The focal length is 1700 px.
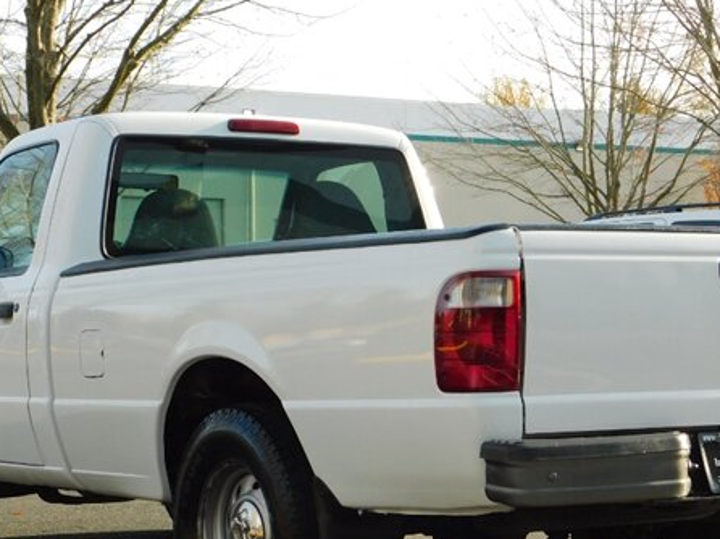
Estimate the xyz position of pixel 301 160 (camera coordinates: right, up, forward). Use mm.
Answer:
(-271, 501, 7850)

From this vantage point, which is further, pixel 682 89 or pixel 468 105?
pixel 468 105

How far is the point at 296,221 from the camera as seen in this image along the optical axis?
25.3 ft

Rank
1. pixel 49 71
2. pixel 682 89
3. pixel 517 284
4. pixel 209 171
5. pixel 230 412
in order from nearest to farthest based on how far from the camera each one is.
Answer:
1. pixel 517 284
2. pixel 230 412
3. pixel 209 171
4. pixel 49 71
5. pixel 682 89

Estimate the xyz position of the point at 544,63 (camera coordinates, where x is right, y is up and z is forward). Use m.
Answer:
(2.73, 3.03, 25.19)

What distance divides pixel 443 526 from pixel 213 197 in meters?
2.40

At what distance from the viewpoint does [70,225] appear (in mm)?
7371

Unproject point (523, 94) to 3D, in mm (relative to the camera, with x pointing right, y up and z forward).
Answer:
(2999, 3201, 31252)

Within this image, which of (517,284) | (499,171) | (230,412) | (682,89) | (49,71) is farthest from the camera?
(499,171)

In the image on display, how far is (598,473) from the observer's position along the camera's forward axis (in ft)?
16.8

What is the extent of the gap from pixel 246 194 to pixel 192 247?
1.30 feet

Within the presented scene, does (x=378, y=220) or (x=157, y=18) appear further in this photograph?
(x=157, y=18)

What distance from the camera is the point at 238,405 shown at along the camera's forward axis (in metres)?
6.20

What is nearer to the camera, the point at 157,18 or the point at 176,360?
the point at 176,360

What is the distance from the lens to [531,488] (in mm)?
5008

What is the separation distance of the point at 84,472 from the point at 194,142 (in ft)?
5.09

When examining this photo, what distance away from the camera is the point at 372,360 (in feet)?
17.8

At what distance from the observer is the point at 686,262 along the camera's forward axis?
17.9 feet

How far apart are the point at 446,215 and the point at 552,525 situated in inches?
1435

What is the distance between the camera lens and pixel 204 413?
6.64 m

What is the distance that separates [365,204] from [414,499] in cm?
270

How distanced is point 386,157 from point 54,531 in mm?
3351

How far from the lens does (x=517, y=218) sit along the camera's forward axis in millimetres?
40805
